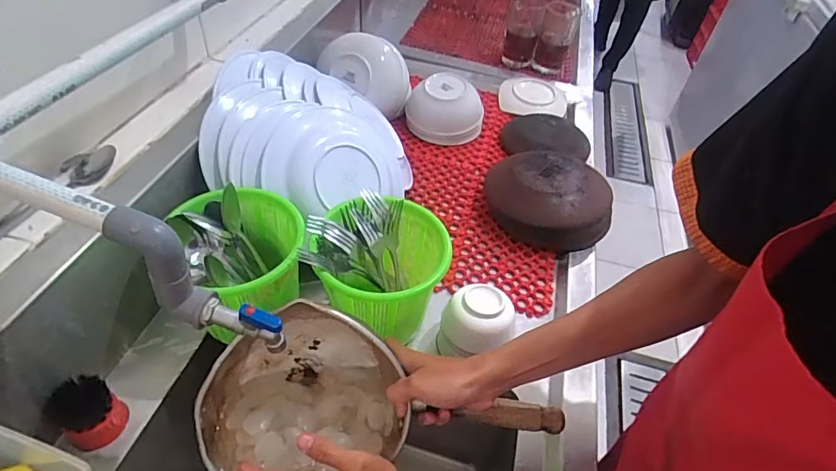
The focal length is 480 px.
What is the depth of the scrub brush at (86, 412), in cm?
49.6
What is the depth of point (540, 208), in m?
0.731
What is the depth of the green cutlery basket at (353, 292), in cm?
59.4
